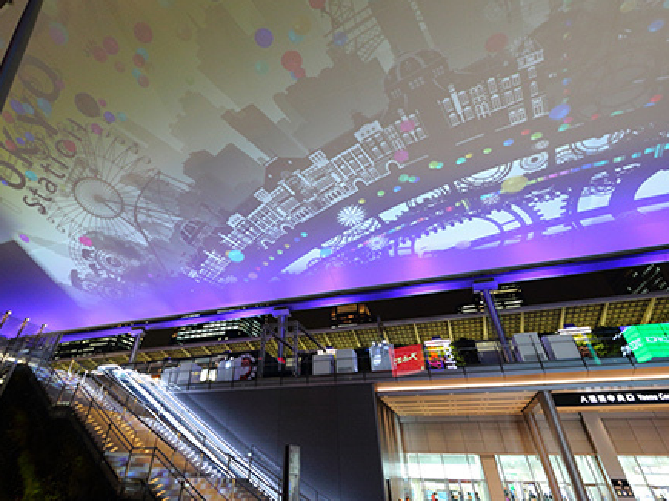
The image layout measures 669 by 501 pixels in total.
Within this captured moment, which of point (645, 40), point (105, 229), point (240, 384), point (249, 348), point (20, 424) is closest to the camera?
point (645, 40)

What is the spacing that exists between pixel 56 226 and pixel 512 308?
17861 millimetres

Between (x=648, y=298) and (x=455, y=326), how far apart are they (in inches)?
289

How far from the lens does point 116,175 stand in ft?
27.3

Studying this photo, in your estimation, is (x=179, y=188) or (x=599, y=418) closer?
(x=179, y=188)

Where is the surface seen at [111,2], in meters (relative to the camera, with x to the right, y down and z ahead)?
(-3.88, -4.28, 5.58)

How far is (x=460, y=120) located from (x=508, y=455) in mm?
12498

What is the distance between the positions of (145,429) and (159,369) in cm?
546

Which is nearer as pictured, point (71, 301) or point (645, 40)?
point (645, 40)

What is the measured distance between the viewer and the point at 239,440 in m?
11.7

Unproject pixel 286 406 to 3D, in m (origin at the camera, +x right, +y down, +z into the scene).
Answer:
(-1.62, 4.82, 11.66)

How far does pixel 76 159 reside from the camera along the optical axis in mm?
7952

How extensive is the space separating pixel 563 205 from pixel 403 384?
21.9 ft

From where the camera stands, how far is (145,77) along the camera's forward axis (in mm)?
6566

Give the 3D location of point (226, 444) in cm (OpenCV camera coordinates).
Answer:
(-332, 574, 1100)

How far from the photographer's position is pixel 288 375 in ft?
40.1

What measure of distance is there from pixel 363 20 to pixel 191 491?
8446 millimetres

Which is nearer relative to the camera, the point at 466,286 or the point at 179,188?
the point at 179,188

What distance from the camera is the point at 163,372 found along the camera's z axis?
44.0 feet

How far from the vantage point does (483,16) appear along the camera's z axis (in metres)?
6.03

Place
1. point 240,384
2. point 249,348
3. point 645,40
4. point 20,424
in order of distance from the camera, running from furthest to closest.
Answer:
point 249,348 > point 240,384 > point 20,424 > point 645,40

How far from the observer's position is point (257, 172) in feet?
28.0

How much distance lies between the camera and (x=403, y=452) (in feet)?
47.1
